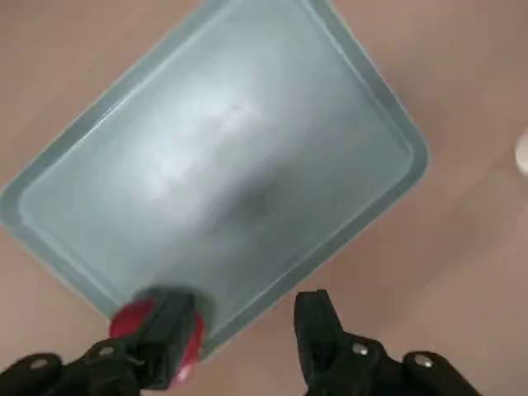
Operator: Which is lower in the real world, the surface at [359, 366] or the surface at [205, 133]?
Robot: The surface at [205, 133].
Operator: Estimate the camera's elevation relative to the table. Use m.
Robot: ~0.310 m.
